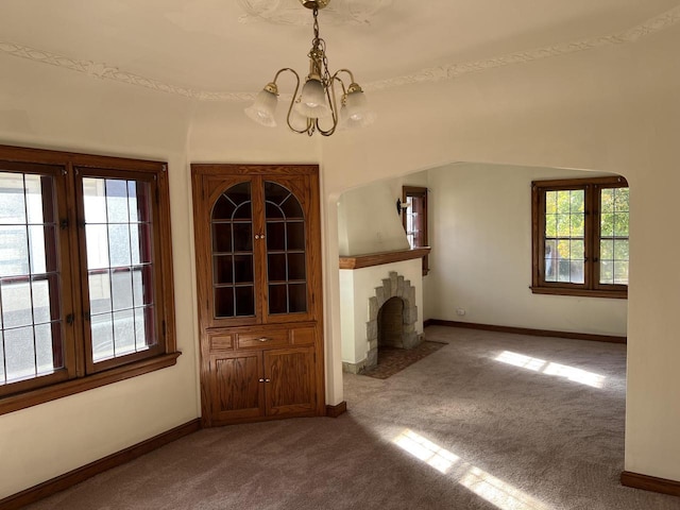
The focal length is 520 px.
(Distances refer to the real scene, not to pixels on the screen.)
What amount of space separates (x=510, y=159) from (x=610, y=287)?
166 inches

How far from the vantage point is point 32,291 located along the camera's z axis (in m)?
3.36

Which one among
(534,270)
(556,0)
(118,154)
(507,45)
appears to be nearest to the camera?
(556,0)

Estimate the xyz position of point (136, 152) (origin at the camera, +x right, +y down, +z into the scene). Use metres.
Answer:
(-1.53, -0.77, 3.90)

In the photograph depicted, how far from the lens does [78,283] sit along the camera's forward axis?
356 centimetres

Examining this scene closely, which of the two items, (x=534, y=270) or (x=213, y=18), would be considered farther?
(x=534, y=270)

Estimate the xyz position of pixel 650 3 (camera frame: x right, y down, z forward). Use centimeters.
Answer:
(150, -122, 252)

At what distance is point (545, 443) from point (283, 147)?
318 centimetres

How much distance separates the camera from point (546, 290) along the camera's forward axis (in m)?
7.41

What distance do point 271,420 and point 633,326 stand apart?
2920 mm

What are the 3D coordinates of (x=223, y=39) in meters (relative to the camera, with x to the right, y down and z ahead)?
(-0.66, -1.22, 2.95)

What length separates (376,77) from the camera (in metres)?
3.63

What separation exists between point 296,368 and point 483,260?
14.2 feet

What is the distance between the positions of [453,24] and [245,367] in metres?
3.12

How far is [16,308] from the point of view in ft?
10.8

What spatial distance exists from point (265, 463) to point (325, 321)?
1.33 m

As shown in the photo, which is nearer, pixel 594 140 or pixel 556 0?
pixel 556 0

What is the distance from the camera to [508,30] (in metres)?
2.84

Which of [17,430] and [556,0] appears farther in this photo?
[17,430]

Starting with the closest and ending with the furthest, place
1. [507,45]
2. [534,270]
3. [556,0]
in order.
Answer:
[556,0] → [507,45] → [534,270]

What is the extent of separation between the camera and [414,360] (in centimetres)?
641

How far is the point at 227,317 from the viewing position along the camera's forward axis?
14.6ft

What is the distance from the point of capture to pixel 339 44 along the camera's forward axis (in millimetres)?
3018
